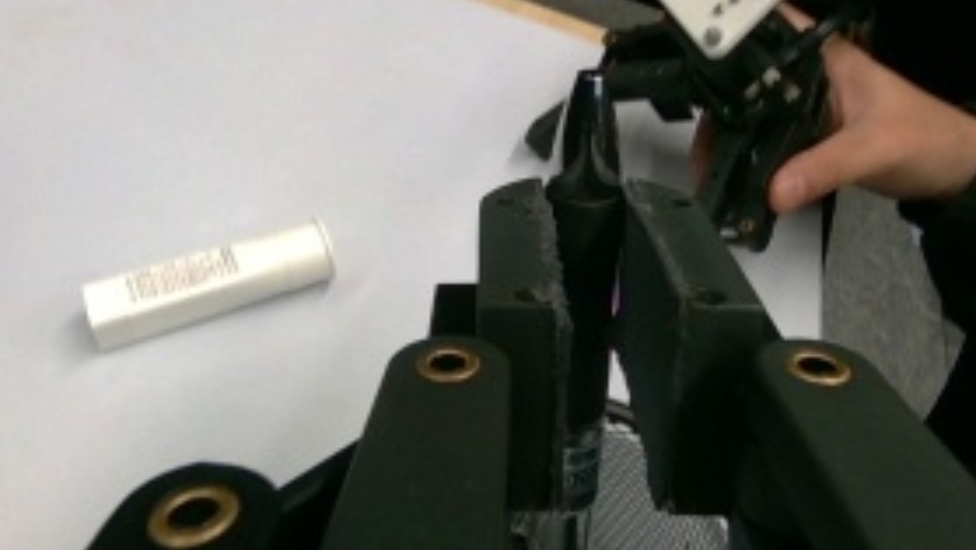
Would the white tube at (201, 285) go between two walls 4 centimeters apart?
Yes.
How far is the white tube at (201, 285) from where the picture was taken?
The camera is 28.0 centimeters from the white tube at (201, 285).
